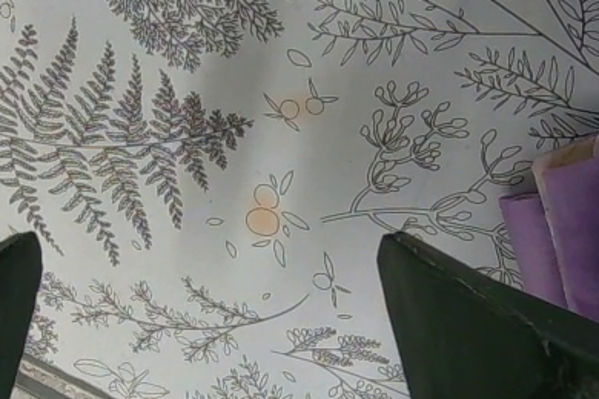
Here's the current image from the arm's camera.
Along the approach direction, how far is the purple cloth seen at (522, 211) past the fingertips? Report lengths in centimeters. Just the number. 2.1
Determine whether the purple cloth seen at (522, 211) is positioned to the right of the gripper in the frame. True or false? true
